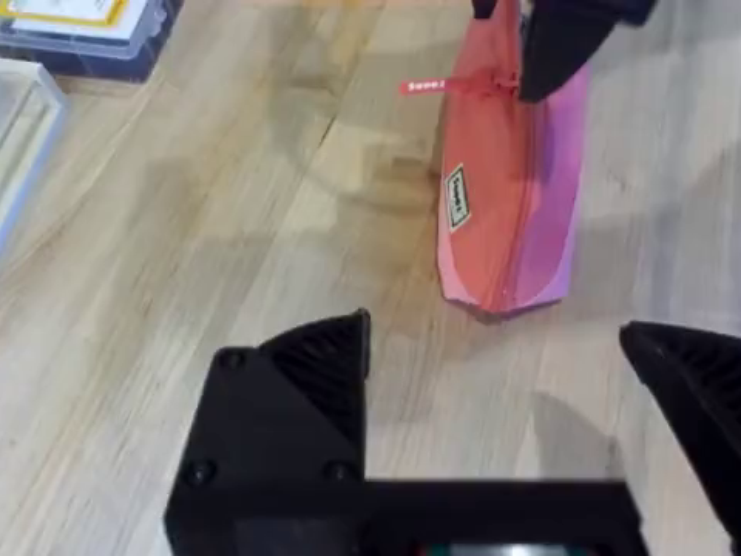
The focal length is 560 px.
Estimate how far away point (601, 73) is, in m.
0.434
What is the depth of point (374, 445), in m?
0.314
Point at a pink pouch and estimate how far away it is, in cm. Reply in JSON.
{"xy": [511, 153], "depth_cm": 29.8}
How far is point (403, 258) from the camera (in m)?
0.365
